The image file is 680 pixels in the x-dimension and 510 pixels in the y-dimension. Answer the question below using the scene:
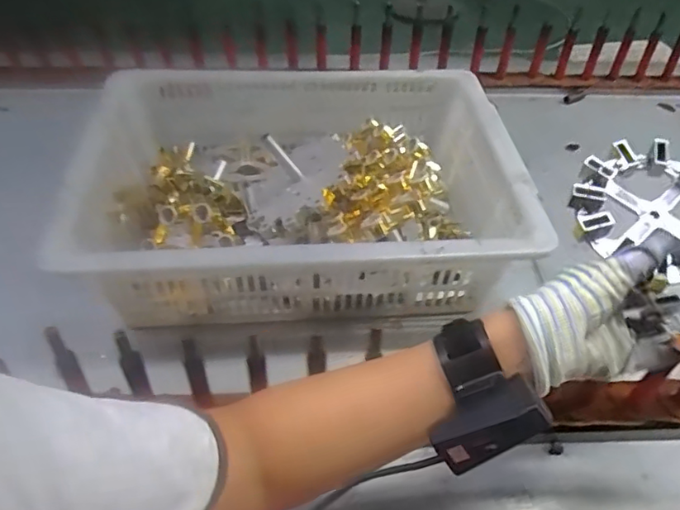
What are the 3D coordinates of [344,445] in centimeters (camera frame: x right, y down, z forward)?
(0.3, 12.3, 37.1)

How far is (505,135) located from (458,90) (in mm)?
134

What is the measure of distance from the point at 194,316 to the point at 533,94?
2.409 feet

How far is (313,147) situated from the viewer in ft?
2.20

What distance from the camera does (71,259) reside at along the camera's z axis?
507 millimetres

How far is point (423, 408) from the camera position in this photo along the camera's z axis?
37.6 centimetres

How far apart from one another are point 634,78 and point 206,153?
788mm

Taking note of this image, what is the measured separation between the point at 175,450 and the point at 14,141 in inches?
23.53

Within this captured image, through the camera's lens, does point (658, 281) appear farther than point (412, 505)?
No

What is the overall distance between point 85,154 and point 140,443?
0.48 meters

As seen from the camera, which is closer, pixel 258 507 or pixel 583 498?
pixel 258 507

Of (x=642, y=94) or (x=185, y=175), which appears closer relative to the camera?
(x=185, y=175)

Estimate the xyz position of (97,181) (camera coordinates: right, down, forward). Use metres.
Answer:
(-0.272, -0.083, 0.641)

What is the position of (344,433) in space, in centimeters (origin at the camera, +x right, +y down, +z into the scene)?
(0.3, 11.6, 37.2)

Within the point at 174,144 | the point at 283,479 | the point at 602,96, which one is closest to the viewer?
the point at 283,479

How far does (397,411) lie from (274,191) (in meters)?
0.35

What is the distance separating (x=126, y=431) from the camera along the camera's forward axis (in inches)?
11.00

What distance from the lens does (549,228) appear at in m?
0.55

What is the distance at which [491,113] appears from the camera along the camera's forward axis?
0.72 metres

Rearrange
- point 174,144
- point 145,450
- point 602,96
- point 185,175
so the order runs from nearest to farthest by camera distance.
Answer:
point 145,450
point 185,175
point 174,144
point 602,96

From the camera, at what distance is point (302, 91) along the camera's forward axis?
781 mm

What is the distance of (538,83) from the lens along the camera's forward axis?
1.01 m

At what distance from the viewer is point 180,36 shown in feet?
3.25
